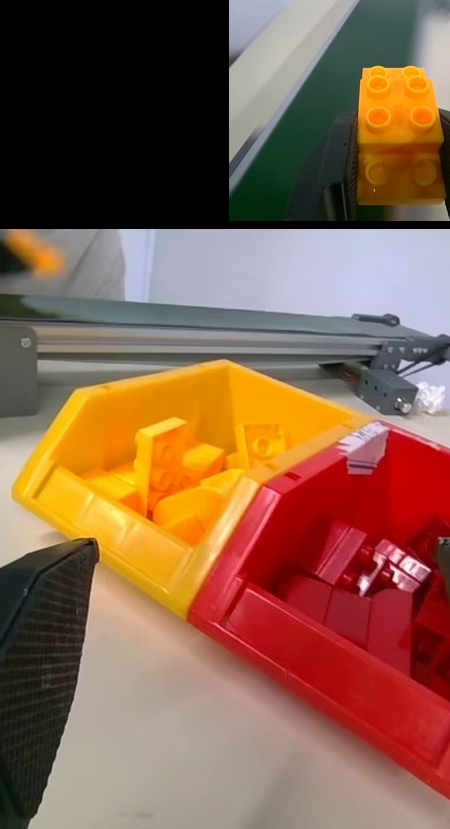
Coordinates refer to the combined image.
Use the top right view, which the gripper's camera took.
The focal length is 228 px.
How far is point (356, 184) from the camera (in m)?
0.076
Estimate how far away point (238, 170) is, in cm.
11.0
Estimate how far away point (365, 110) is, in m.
0.089
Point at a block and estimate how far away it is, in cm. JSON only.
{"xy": [399, 133], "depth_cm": 8.2}
